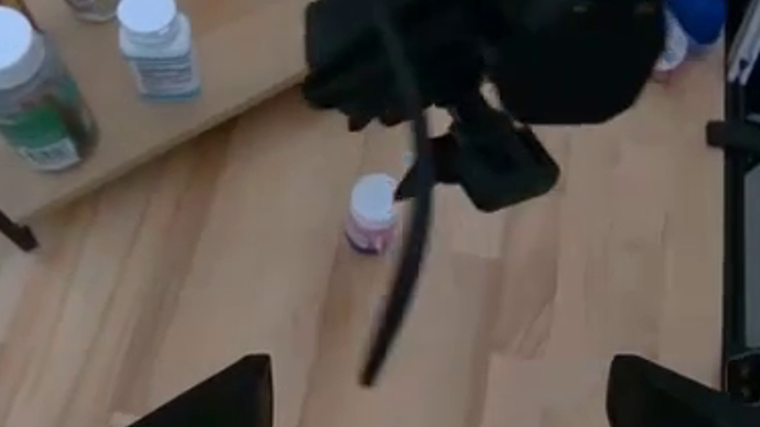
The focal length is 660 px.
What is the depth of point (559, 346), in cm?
54.3
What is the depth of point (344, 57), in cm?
30.2
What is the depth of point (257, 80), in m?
0.54
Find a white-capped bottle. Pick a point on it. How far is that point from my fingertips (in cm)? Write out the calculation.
Where the fingertips would meet: at (451, 392), depth ~ 11.0 cm
White-capped bottle: at (157, 53), depth ~ 46.9 cm
Forward = object depth - fingertip depth = 46.9 - 11.0 = 35.9 cm
Right of the fingertips ~ -17.7 cm
Down from the fingertips ~ -17.9 cm
Total distance = sqrt(forward**2 + right**2 + down**2) = sqrt(35.9**2 + (-17.7)**2 + (-17.9)**2) = 43.8 cm
